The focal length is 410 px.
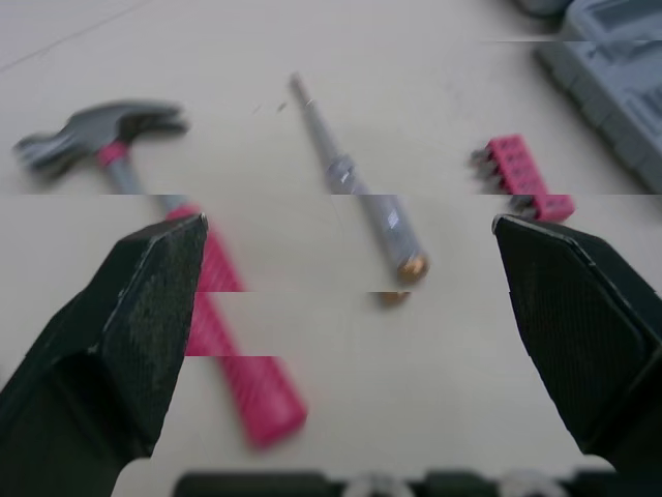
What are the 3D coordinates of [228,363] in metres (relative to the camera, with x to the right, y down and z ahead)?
(-0.042, 0.046, 0.162)

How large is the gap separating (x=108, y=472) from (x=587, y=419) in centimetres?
7.8

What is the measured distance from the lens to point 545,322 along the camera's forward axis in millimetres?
77

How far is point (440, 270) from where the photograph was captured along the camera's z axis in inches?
7.19

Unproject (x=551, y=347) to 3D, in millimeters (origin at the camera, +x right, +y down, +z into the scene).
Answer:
(41, 19, 76)

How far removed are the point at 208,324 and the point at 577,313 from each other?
139 millimetres

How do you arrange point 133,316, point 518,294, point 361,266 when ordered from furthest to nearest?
point 361,266
point 518,294
point 133,316

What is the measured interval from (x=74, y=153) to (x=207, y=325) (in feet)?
0.448

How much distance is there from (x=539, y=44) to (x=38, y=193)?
0.311 meters

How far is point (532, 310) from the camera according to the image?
83 millimetres

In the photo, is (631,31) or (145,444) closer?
(145,444)

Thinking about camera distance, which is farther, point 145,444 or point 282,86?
point 282,86

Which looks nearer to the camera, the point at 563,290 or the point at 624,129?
the point at 563,290

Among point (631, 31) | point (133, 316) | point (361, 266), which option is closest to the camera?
point (133, 316)

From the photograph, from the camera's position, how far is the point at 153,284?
6.8 centimetres

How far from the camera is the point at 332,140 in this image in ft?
0.740

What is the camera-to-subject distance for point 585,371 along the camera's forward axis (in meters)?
0.067

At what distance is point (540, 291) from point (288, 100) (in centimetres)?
20.2

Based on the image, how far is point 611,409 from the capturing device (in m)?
0.062

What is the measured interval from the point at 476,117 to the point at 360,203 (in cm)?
9.0

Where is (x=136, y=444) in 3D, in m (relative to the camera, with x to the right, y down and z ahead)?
(-0.032, 0.032, 0.065)

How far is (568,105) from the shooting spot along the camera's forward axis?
23.2 cm

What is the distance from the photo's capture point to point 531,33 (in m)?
0.264
